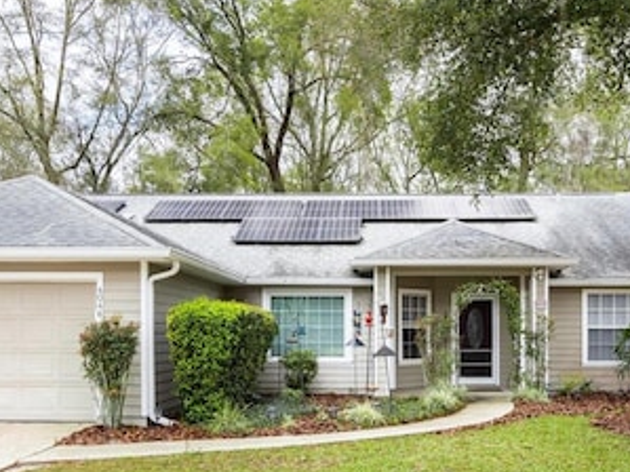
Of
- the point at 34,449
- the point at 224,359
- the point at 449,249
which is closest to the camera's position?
the point at 34,449

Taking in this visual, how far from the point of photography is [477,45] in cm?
976

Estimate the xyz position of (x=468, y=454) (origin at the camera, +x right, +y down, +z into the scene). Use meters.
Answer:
(1.58, 2.29, 7.61)

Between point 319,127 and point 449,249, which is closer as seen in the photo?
point 449,249

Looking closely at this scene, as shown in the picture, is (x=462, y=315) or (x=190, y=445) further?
(x=462, y=315)

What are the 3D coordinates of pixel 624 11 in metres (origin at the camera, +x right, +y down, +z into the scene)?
(3.42, -2.49, 8.87)

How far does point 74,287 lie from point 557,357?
9.33 meters

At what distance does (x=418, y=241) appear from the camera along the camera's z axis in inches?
525

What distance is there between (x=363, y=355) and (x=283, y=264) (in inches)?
91.4

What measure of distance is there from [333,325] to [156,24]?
14.9m

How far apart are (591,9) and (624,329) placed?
6967mm

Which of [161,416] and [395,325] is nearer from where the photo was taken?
[161,416]

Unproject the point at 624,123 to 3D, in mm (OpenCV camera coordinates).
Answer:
(11562, -4168, 29550)

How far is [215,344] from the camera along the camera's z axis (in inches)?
370

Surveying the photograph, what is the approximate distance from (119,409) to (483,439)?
449 cm

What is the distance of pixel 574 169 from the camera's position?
29515mm

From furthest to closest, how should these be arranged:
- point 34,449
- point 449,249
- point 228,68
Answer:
point 228,68 > point 449,249 > point 34,449

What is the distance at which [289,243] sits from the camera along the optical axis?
14.9 meters

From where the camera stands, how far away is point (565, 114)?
27.4m

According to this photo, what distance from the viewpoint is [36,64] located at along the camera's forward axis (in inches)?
913

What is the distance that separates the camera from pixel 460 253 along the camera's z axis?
12685 millimetres

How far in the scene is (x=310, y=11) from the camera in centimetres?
2359

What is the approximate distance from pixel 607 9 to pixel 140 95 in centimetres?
1831
